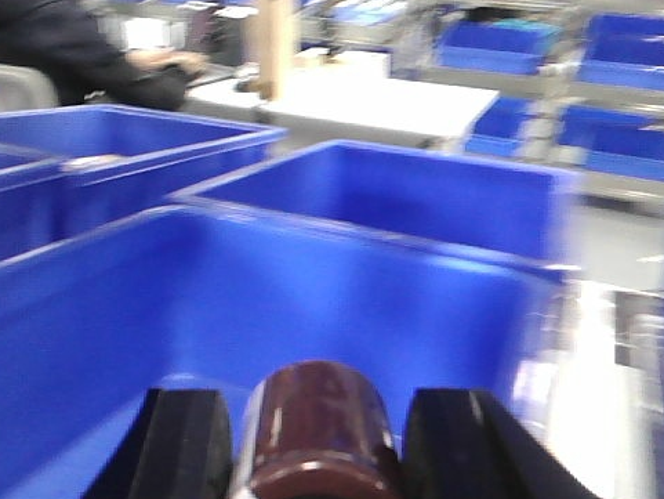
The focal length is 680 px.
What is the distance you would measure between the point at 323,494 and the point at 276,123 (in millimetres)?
1580

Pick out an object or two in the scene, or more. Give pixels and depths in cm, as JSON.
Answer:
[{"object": "blue bin", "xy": [39, 357], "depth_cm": 44.4}, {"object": "cylindrical capacitor", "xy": [316, 490], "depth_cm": 10.2}, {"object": "seated person", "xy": [54, 26], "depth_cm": 152.4}]

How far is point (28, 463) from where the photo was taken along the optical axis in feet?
1.474

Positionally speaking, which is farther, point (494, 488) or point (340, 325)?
point (340, 325)

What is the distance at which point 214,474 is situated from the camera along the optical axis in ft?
0.316

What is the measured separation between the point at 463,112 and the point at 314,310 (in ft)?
4.152

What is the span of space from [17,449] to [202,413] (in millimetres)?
393

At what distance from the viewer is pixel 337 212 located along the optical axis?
3.291 ft

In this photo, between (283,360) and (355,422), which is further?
(283,360)

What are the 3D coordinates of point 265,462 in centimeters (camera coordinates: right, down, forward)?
(-1.0, 3.2, 10.3)

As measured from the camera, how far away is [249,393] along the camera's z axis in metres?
0.593

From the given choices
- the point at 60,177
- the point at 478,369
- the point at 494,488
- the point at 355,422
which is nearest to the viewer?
the point at 494,488

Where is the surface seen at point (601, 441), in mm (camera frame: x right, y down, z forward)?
(250, 179, 645)

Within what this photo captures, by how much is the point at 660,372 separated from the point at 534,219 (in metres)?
0.245

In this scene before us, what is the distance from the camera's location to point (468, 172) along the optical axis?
0.920m

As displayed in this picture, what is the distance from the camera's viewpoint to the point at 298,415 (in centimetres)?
11.7

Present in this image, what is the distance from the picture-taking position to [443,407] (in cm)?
10.9

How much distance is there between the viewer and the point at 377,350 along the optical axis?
541mm
